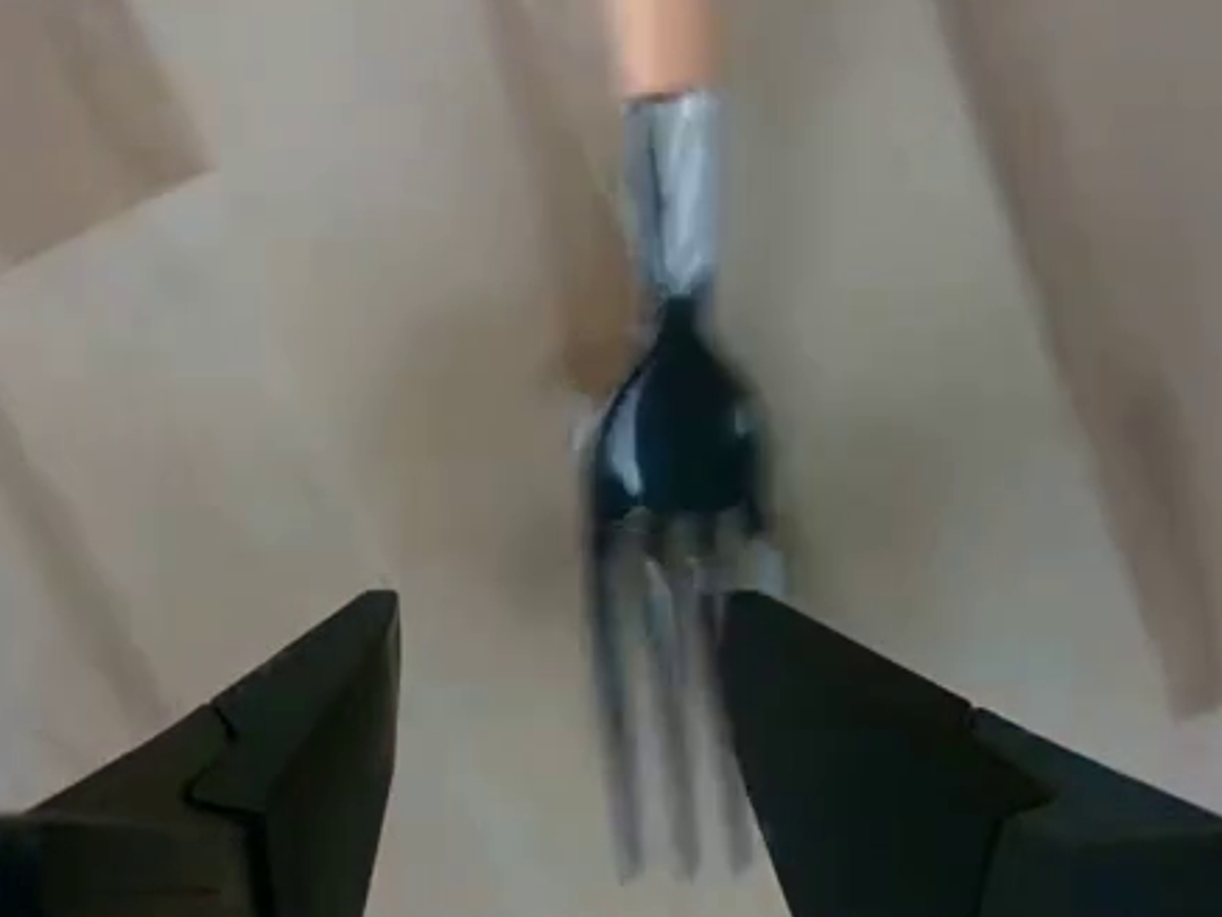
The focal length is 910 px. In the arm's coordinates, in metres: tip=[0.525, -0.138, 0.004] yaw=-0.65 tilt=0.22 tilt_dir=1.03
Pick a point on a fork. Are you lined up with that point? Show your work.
Fork: at (672, 490)
Going straight down, the gripper lands at: (578, 627)
Gap right in the picture ≈ 0.011 m
Gap up in the picture ≈ 0.018 m
Picture right, in the arm's axes = (cos(yaw), sin(yaw)) = (cos(-0.65), sin(-0.65)) = (0.796, -0.605)
Picture up, in the arm's axes = (-sin(yaw), cos(yaw)) = (0.605, 0.796)
Move = gap right × picture right + gap up × picture up = 0.011 × (0.796, -0.605) + 0.018 × (0.605, 0.796) = (0.020, 0.008) m
Goal = tip + move = (0.525, -0.138) + (0.020, 0.008) = (0.545, -0.130) m
Length of the move = √(0.020² + 0.008²) = 0.022 m
Lined up (within 0.02 m)? 0.022 ≥ 0.02, so no
